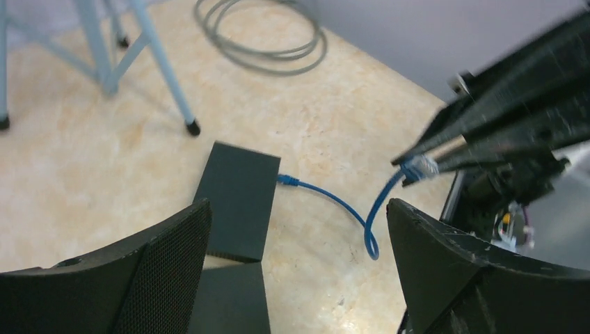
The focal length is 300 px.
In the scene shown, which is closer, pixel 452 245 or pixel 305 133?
pixel 452 245

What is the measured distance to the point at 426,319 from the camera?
4.09 inches

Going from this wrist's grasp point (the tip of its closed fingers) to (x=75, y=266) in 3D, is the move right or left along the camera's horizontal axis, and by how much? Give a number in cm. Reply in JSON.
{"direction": "left", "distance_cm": 5.1}

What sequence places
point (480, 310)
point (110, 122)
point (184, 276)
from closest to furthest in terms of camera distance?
point (480, 310), point (184, 276), point (110, 122)

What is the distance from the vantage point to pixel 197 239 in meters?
0.126

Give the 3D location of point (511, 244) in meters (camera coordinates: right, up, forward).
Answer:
(0.358, -0.131, 0.504)

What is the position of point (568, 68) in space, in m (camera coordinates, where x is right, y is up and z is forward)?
(0.142, 0.052, 0.157)

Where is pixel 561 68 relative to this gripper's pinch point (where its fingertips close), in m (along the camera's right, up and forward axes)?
(0.140, 0.072, 0.010)

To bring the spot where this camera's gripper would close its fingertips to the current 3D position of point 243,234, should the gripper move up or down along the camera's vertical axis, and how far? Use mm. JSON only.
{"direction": "down", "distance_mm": 64}

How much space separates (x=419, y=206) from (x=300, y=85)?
31.9 cm

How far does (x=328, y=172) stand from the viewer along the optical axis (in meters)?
0.492

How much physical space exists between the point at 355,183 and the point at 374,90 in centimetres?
26.7

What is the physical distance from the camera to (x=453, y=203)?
52.1 centimetres

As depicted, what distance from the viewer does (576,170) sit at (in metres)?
0.677

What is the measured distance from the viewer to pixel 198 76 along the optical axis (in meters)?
0.542

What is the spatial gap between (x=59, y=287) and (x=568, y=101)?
0.736 feet

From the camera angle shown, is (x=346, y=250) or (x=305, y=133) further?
(x=305, y=133)

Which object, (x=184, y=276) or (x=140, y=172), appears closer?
(x=184, y=276)

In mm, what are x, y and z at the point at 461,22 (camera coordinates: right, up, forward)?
(350, 312, 644)

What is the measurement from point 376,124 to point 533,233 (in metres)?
0.340

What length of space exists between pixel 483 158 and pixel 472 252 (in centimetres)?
13.1

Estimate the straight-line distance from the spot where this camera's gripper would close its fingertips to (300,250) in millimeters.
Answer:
271

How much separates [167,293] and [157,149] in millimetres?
381

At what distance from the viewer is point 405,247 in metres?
0.122

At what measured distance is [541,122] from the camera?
16.7 centimetres

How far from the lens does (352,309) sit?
377 millimetres

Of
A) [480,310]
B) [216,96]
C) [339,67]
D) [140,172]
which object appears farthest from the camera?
[339,67]
